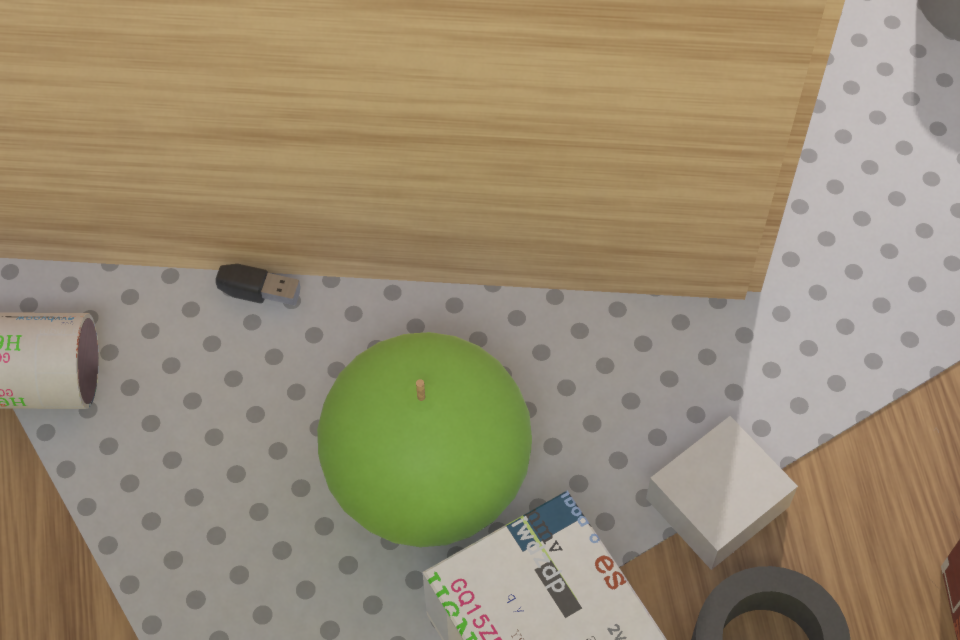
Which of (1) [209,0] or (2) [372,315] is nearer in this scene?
(1) [209,0]

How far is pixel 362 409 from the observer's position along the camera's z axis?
53.9 centimetres

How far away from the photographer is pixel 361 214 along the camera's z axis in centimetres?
58.9

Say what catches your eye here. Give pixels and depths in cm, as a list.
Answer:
- block [720, 492]: 57.0 cm

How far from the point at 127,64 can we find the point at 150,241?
0.108m

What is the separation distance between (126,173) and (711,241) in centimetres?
19.8

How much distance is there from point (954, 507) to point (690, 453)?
3.68 inches

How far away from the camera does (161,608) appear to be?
0.572m

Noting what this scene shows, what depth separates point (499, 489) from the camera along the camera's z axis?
0.545 metres

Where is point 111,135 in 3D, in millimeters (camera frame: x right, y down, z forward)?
(-118, -59, 556)

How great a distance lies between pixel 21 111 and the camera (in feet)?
1.796

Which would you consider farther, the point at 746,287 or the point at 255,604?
the point at 746,287

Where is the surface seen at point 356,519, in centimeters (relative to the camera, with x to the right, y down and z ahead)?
(-3.9, 6.4, 55.5)

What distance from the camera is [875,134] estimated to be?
2.155 ft

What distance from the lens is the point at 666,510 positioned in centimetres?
57.9

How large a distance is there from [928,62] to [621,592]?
26.6 cm

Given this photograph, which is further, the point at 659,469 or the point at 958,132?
the point at 958,132

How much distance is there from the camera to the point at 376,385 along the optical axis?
0.541 meters
